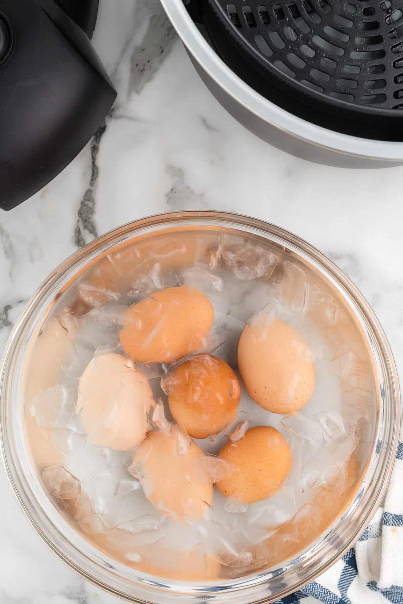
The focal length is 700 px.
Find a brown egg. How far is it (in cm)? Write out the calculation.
Location: (275, 365)
Opposite edges: (256, 316), (295, 410)
Apparent span = sqrt((295 - 256)^2 + (410 - 316)^2) = 102 px
Real span: about 5.5 cm
Depth = focal length * real span / apparent span = 700 * 5.5 / 102 = 37.7 cm
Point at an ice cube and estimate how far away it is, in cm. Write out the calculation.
Location: (248, 259)
Opposite edges: (221, 248), (273, 270)
Apparent span = sqrt((273 - 221)^2 + (270 - 248)^2) = 56 px
Real span: about 3.3 cm
Depth = focal length * real span / apparent span = 700 * 3.3 / 56 = 41.2 cm
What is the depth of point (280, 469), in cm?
38.2
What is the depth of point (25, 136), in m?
0.358
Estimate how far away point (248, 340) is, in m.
0.382
